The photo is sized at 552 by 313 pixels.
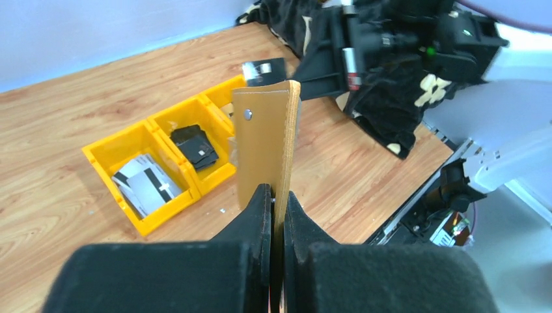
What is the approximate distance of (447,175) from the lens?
1.918ft

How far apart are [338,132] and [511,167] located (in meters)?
0.365

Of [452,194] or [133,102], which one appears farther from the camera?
[133,102]

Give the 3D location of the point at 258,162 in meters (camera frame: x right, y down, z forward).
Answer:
(-0.011, 0.002, 0.145)

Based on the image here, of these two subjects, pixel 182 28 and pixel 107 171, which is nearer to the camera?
pixel 107 171

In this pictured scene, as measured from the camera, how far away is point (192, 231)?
52.2 cm

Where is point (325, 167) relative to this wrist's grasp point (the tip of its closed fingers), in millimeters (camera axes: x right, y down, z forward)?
(105, 1, 514)

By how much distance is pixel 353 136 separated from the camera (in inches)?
28.96

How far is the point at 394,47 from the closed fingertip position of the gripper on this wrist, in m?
0.289

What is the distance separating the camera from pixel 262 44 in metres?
0.851

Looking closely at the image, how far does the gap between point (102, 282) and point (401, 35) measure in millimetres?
393

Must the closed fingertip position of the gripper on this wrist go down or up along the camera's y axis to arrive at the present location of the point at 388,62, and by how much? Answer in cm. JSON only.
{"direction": "up", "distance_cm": 14.4}

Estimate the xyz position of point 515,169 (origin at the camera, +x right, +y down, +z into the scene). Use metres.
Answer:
(0.407, 0.018, 0.482)

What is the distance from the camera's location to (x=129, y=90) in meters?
0.655

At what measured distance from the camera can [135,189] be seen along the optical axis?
1.699ft

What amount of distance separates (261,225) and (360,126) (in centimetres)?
70.6

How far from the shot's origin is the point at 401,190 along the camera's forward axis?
0.679m

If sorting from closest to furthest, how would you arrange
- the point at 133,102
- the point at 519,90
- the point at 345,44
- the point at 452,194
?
the point at 345,44
the point at 452,194
the point at 133,102
the point at 519,90

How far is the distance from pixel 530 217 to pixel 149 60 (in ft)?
3.519

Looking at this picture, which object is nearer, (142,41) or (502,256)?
(502,256)

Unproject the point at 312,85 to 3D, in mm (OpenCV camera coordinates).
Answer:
(39, -90, 345)

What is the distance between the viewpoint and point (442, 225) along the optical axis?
65.1cm

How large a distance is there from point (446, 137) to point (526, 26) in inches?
12.96

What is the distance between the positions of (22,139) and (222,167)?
391 millimetres

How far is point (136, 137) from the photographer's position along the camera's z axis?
0.535 meters

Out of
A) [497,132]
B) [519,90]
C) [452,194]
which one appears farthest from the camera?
[497,132]

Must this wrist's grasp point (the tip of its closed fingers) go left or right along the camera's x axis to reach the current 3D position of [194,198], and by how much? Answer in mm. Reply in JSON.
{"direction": "left", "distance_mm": 160}
